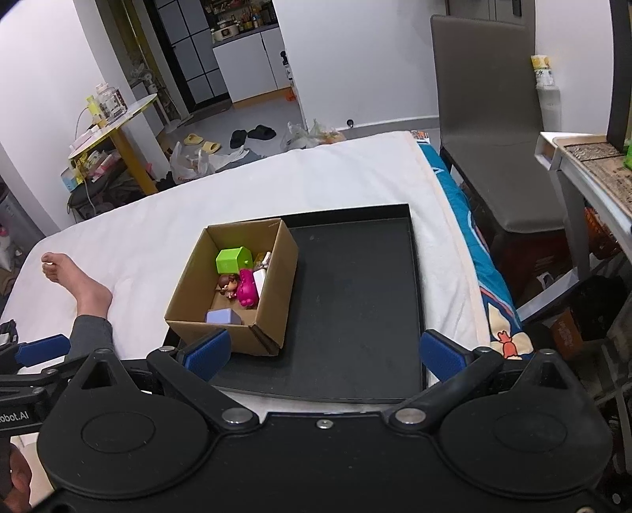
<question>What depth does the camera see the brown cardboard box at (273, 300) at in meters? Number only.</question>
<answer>0.402</answer>
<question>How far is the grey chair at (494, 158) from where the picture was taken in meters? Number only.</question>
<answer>0.672</answer>
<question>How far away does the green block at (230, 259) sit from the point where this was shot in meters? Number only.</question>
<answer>0.492</answer>
